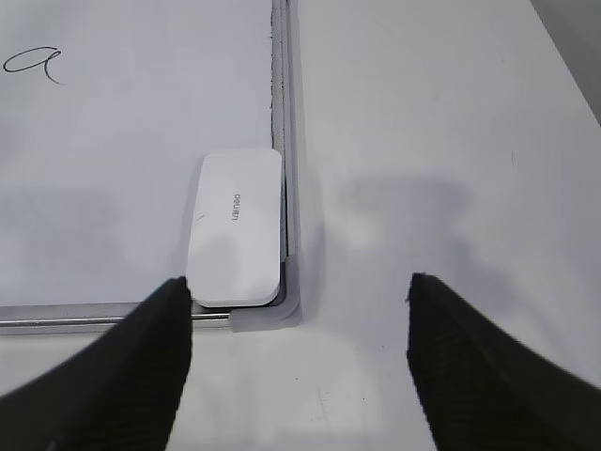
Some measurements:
(1) Determine whether the point at (8, 263) is located at a distance greater than 200 millimetres from the camera.
Solution: Yep
(2) Determine whether the point at (527, 291) is located at a distance greater than 500 millimetres from the camera.
Solution: Nope
(3) Determine whether the point at (568, 264) is located at a distance greater than 100 millimetres from the camera.
Solution: Yep
(4) Determine whether the point at (64, 55) is located at a distance greater than 300 millimetres from the camera.
Solution: Yep
(5) Determine whether the point at (242, 357) is located at a distance greater than 500 millimetres from the camera.
Solution: Nope
